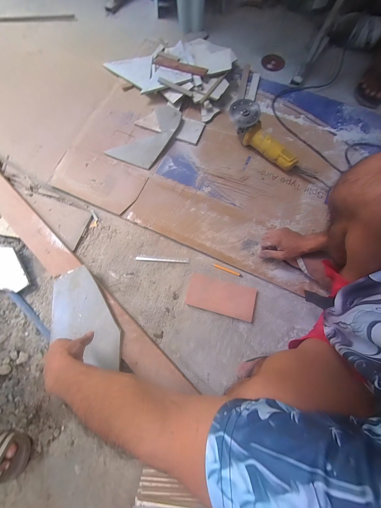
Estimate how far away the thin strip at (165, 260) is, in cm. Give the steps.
Edges: (134, 258), (189, 262)
True size across the view ≈ 17.8 cm
Size in the image = sqrt((189 - 134)^2 + (262 - 258)^2) = 55 px
Focal length ≈ 200 px
Distance from the camera = focal length * true size / size in the image = 200 * 17.8 / 55 = 64.7 cm
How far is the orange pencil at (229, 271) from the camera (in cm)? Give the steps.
Edges: (213, 264), (242, 276)
True size across the view ≈ 10.0 cm
Size in the image = sqrt((242 - 213)^2 + (276 - 264)^2) = 31 px
Distance from the camera = focal length * true size / size in the image = 200 * 10.0 / 31 = 64.5 cm
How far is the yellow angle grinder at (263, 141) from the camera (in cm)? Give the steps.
Edges: (235, 100), (285, 171)
True size across the view ≈ 29.6 cm
Size in the image = sqrt((285 - 235)^2 + (171 - 100)^2) = 87 px
Distance from the camera = focal length * true size / size in the image = 200 * 29.6 / 87 = 68.0 cm
